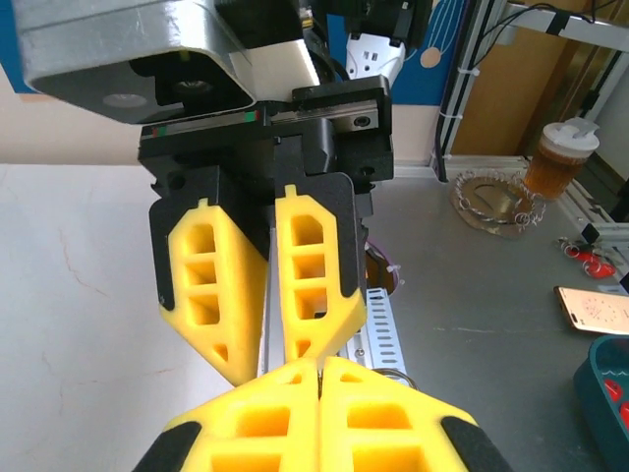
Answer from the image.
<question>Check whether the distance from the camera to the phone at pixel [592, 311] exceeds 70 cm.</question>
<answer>No</answer>
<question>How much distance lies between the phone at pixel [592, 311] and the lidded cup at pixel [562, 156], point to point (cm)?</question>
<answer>28.5</answer>
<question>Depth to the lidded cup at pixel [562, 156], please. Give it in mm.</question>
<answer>677</answer>
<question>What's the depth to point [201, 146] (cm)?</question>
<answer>13.3</answer>
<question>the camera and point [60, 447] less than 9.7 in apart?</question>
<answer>No</answer>
